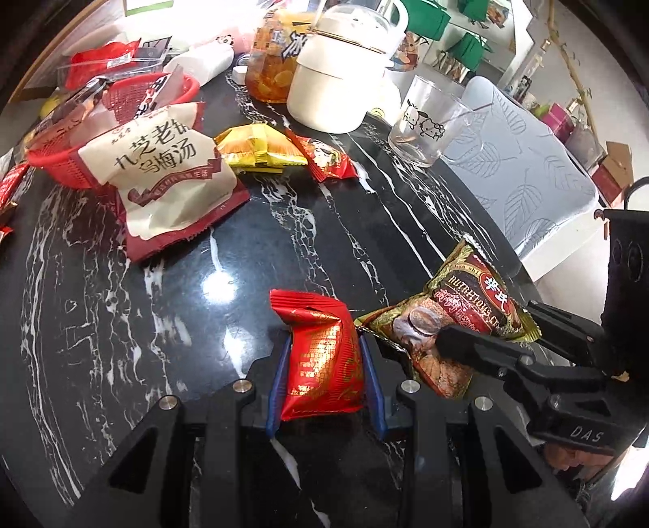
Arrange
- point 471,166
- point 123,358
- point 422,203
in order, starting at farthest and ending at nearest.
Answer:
point 471,166, point 422,203, point 123,358

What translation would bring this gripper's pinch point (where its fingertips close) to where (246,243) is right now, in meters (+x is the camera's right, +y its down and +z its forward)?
(-0.049, -0.055, 0.024)

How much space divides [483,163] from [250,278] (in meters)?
0.606

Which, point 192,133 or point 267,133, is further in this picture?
point 267,133

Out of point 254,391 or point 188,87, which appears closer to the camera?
point 254,391

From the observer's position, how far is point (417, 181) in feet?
0.885

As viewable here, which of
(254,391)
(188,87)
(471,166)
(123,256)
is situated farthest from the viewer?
(471,166)

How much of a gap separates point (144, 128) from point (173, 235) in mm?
67

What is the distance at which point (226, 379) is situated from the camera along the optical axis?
0.362 feet

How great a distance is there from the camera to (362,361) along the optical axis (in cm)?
10.3

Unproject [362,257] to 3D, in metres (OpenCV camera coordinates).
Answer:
(0.028, -0.013, 0.177)

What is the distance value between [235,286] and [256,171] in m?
0.109

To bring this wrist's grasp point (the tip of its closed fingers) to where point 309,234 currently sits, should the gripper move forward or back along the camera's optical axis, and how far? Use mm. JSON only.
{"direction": "forward", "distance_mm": 43}

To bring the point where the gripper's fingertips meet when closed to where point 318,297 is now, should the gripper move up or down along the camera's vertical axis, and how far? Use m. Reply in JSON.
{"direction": "up", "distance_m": 0.025}

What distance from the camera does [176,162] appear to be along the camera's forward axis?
0.366 feet

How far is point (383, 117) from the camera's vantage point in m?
0.322

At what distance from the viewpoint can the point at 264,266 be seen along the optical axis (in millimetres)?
150

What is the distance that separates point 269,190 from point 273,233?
0.045m

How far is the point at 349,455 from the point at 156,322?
125mm

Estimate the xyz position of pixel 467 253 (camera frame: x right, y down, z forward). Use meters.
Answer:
(0.085, -0.013, 0.129)

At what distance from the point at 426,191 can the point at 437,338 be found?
209mm

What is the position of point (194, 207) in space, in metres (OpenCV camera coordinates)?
(-0.079, -0.042, 0.135)

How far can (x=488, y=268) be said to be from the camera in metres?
0.122

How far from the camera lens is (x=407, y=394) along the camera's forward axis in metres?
0.072

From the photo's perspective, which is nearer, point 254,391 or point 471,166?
point 254,391

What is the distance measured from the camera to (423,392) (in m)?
0.072

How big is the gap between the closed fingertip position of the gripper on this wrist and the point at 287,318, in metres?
0.031
